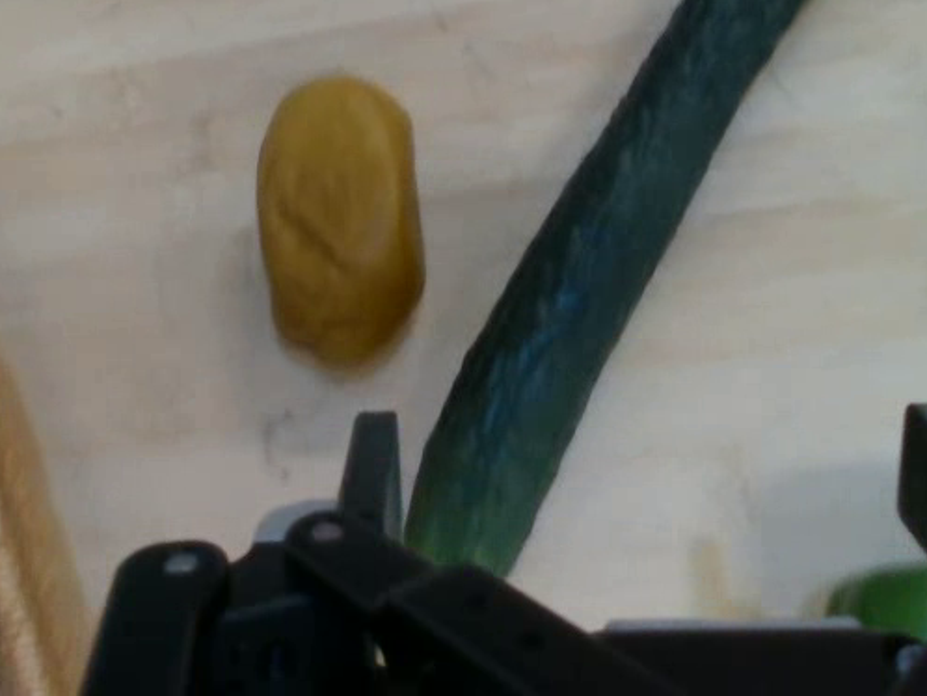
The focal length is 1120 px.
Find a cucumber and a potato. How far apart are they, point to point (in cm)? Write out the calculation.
Cucumber: pixel (630, 201), depth ~ 33.9 cm
Potato: pixel (337, 222), depth ~ 33.6 cm
Gap in the image plane ~ 8.8 cm
Depth gap = 33.9 - 33.6 = 0.3 cm
Total distance = sqrt(gap in the image plane**2 + depth gap**2) = sqrt(8.8**2 + 0.3**2) = 8.8 cm
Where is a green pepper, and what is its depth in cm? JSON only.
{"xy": [881, 598], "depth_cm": 28.4}
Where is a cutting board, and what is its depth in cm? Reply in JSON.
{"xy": [881, 343], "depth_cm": 35.4}
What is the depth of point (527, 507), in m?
0.325
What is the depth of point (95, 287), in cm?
40.6
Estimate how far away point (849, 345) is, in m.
0.356
